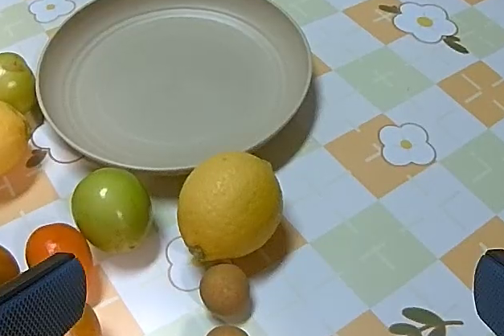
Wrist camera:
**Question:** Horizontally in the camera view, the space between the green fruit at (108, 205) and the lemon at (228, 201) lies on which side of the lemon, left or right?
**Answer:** left

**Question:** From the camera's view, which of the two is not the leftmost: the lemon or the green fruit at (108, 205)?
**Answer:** the lemon

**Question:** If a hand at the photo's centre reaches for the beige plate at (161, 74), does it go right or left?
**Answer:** left

